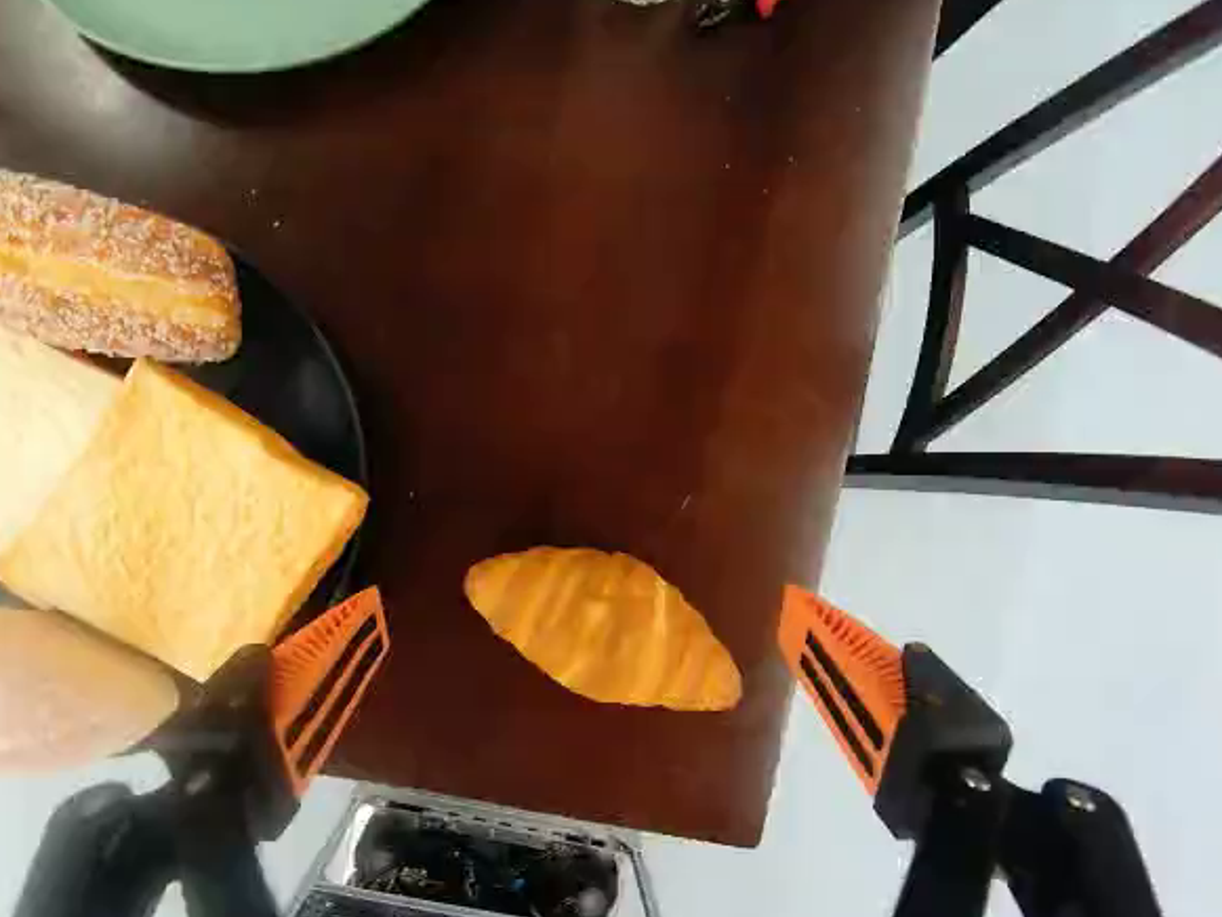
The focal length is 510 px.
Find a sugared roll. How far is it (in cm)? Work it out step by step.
Pixel: (68, 263)
Edges: (44, 344), (91, 191)
Apparent span = sqrt((91 - 44)**2 + (344 - 191)**2) = 160 px
Real span ~ 6.2 cm
Distance = focal length * real span / apparent span = 510 * 6.2 / 160 = 19.8 cm
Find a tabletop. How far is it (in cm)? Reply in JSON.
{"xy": [583, 350], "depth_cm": 26.1}
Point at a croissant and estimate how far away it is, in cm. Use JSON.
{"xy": [608, 625], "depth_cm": 21.8}
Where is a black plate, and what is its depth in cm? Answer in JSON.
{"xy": [327, 358], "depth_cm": 23.5}
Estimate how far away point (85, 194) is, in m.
0.18
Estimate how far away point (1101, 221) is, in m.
1.04
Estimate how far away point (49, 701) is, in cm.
18.8
